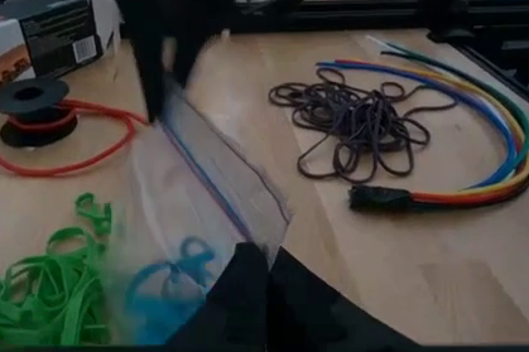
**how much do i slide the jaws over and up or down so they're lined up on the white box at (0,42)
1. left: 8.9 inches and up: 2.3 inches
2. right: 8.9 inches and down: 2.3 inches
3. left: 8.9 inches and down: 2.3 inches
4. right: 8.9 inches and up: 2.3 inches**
1. left: 8.9 inches and up: 2.3 inches

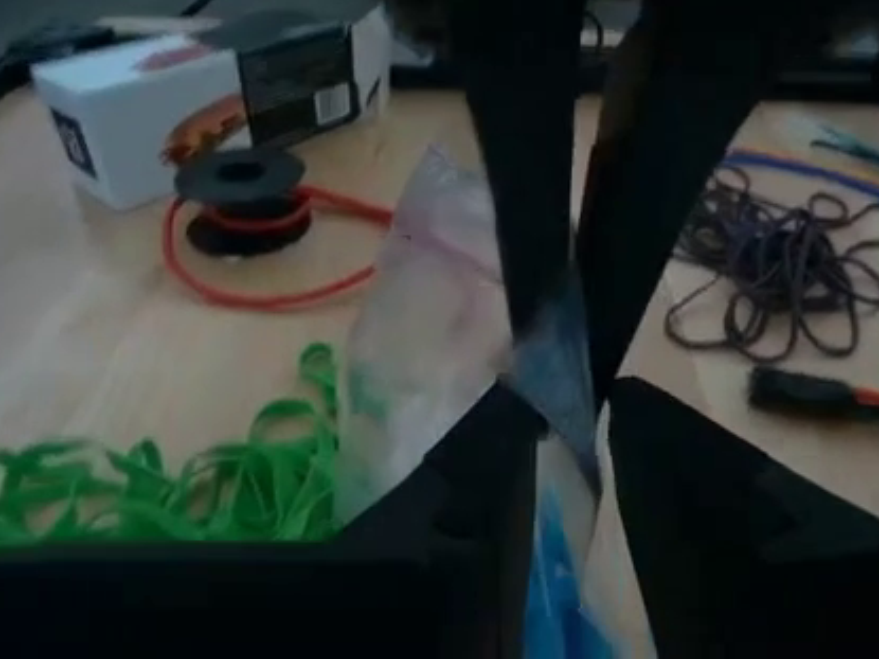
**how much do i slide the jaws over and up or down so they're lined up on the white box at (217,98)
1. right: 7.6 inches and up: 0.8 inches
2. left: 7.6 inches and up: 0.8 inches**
2. left: 7.6 inches and up: 0.8 inches

